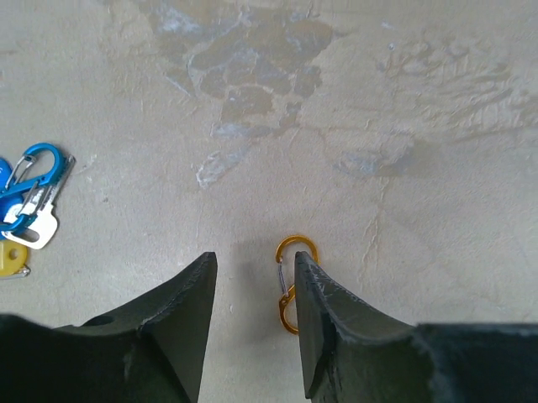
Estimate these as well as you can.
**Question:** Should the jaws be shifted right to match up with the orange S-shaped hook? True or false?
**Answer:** true

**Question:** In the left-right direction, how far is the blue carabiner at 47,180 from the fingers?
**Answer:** I'd say 11.2 cm left.

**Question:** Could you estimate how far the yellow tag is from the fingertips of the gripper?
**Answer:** That's about 13.4 cm.

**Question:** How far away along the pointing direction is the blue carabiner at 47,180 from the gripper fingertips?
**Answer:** About 4.5 cm, forward only.

